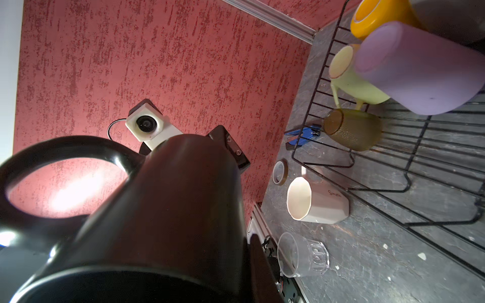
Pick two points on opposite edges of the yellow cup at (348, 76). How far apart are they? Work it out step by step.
Physical size ~ 10.3 cm
Edges: (335, 54), (363, 102)
Size in the image = sqrt((363 - 335)**2 + (102 - 54)**2) = 56 px
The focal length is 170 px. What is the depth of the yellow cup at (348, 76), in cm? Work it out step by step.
Distance from the camera = focal length * physical size / size in the image = 170 * 10.3 / 56 = 31.3 cm
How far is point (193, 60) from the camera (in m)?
0.647
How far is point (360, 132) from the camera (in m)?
0.306
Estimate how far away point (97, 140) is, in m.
0.091
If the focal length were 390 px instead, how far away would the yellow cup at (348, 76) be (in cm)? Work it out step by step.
Distance from the camera = focal length * physical size / size in the image = 390 * 10.3 / 56 = 71.7 cm
